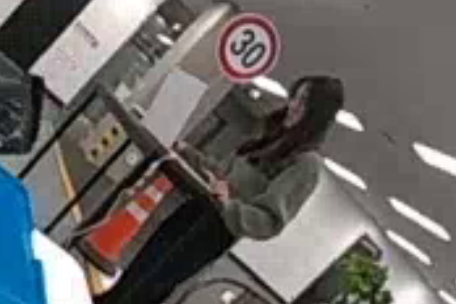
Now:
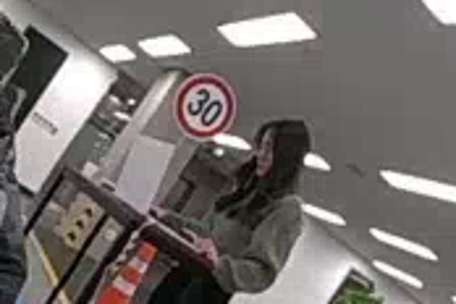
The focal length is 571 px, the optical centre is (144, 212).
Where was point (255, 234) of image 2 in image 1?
[271, 184]
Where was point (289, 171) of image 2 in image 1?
[318, 128]
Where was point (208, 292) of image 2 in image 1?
[213, 231]
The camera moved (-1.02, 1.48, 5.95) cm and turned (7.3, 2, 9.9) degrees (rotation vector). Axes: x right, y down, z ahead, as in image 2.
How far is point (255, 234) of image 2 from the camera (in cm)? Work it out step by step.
In image 1: (271, 184)
Lens distortion: small
Corrected for the turn = (271, 184) rotated by (-7.3, -2, -9.9) degrees = (250, 237)
Parallax in x = 250 - 255 = -5 px, too small to triangulate
Depth by eye: about 199.7 cm
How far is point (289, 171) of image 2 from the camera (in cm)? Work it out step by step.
In image 1: (318, 128)
Lens distortion: small
Corrected for the turn = (318, 128) rotated by (-7.3, -2, -9.9) degrees = (284, 175)
Parallax in x = 284 - 289 = -5 px, too small to triangulate
Depth by eye: about 213.7 cm
